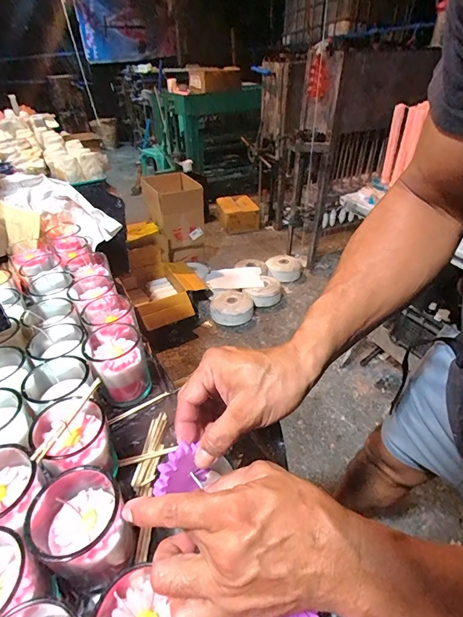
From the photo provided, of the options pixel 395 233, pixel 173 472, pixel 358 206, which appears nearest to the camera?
pixel 173 472

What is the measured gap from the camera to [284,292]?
6.176 ft

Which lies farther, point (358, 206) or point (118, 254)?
point (118, 254)

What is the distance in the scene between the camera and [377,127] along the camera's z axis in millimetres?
1907

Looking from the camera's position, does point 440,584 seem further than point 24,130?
No

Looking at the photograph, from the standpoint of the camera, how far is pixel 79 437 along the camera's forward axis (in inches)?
14.27

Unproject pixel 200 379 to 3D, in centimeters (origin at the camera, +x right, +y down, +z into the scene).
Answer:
(-2.6, 6.1, 30.4)

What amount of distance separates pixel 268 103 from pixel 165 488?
8.163ft

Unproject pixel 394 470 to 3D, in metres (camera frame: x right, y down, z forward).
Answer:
(0.306, 0.304, 0.659)

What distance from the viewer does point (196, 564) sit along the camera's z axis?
0.22 m

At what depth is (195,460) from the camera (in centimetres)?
30.0

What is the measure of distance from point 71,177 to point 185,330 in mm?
782

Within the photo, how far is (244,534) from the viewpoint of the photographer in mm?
210

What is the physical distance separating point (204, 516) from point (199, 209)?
1.91m

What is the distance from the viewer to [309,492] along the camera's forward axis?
0.24 meters

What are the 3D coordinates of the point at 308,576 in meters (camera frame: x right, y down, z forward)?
(0.047, 0.162, 0.212)

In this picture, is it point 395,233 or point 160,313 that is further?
point 160,313

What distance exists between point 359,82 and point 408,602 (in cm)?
201.9

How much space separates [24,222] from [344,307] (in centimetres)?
66.5

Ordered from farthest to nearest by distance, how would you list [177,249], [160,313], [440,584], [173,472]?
[177,249] > [160,313] > [173,472] > [440,584]

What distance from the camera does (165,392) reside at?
1.615 feet

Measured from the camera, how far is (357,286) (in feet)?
1.13

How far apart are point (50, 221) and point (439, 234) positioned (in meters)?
0.76
